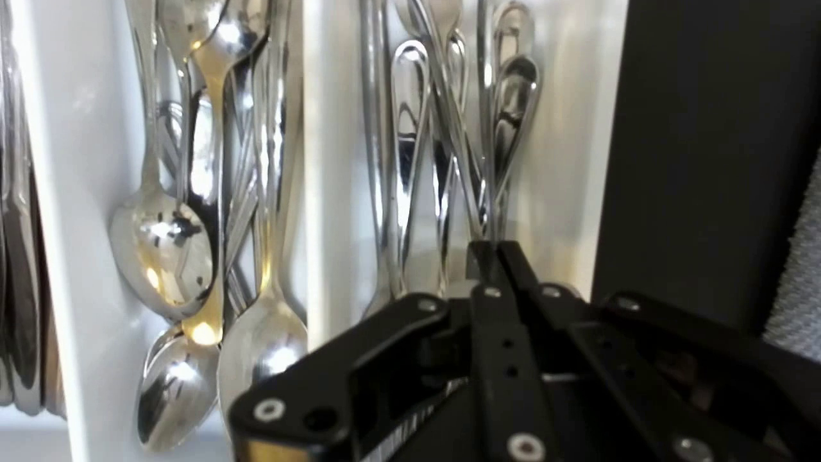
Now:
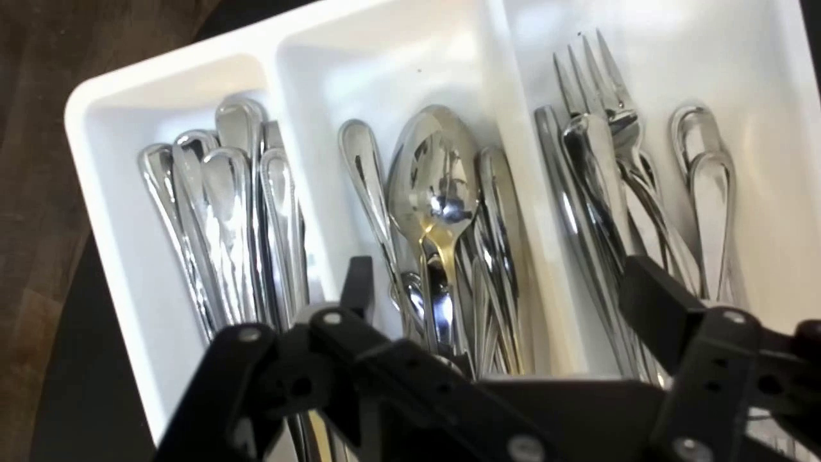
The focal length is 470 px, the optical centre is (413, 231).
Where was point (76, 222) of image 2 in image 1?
out of view
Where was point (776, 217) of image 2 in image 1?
[556, 140]
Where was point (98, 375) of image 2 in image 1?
out of view
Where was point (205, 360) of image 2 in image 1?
on the gripper
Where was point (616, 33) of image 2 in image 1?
out of view
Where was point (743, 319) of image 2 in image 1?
on the gripper
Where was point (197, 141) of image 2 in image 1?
out of view
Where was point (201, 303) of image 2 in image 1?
out of view
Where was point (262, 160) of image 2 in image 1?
out of view
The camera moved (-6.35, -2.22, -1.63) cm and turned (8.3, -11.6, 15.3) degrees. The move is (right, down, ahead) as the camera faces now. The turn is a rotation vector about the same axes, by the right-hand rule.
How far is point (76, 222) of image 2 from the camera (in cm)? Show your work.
In image 1: out of view, so can't triangulate
Depth ≈ 116.6 cm
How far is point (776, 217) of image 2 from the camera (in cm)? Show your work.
In image 1: (556, 140)
Lens distortion: small
Without the rotation = (556, 140) rotated by (-8.3, 11.6, -15.3) degrees = (640, 155)
Disparity in x = 640 - 776 = -136 px
Pixels from centre = 640 - 413 = 227 px
Depth = (focal length · move right - pixels from centre · move ahead) / disparity = (470 · (-6.35) - 227 · (-1.63)) / (-136) = (-2984.5 - (-370.01)) / (-136) = -2614.49 / (-136) = 19.2 cm
